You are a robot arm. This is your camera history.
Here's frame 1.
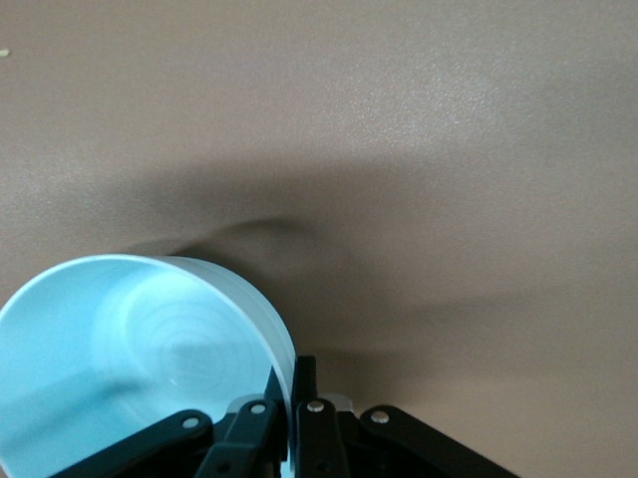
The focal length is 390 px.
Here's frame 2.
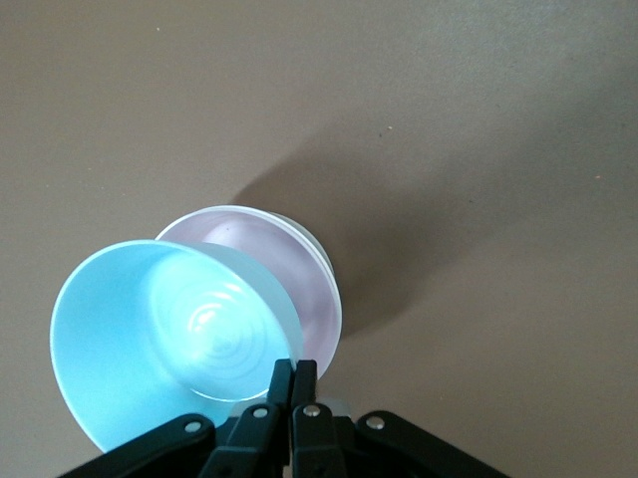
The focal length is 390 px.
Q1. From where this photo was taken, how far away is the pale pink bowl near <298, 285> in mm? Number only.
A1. 238

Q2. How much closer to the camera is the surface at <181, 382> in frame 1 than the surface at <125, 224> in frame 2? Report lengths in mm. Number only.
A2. 83

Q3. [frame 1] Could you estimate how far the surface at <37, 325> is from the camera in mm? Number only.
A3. 155

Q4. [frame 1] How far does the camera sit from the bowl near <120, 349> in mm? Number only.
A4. 180

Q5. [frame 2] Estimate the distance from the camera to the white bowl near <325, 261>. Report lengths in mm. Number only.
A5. 233

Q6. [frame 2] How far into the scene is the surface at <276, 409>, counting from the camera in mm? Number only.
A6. 120

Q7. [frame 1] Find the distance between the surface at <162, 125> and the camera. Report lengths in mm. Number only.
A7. 155

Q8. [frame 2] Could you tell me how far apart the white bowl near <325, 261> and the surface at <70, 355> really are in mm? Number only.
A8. 135

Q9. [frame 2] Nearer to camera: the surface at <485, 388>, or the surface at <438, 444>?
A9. surface at <438, 444>

